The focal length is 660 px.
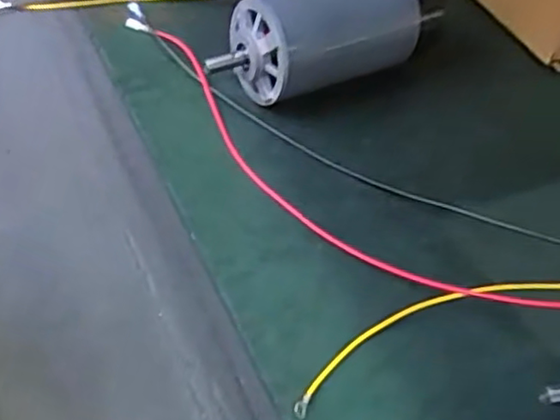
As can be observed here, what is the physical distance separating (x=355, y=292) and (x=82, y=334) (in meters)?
0.177

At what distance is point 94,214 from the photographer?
45.3 centimetres

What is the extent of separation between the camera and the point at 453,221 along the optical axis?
1.593 feet

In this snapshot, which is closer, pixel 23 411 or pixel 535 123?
pixel 23 411

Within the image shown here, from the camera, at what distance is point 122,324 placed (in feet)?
1.304

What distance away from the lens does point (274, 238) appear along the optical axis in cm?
45.4

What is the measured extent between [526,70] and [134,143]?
0.354 meters

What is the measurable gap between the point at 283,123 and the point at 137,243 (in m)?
0.165

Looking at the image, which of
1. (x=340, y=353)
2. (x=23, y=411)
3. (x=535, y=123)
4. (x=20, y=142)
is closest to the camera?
(x=23, y=411)

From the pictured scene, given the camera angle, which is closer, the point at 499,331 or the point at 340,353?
the point at 340,353

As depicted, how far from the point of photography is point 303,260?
0.448m

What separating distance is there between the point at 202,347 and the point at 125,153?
0.585 feet

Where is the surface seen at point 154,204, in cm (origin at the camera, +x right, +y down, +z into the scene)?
(-9.1, -0.4, 46.7)

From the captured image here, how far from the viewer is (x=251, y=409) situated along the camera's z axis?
1.215 ft

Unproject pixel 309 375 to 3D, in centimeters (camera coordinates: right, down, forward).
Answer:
(1.6, 9.7, 38.7)

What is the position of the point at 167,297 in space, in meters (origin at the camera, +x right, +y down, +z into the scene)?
(-0.072, 0.056, 0.414)

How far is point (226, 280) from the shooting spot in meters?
0.430

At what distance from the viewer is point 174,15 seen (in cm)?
62.5

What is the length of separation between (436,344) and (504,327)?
0.050 m

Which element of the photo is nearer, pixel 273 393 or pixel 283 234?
pixel 273 393

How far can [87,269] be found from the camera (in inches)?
16.58

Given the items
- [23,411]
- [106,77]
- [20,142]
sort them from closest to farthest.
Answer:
[23,411]
[20,142]
[106,77]

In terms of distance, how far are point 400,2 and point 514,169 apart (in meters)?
0.168
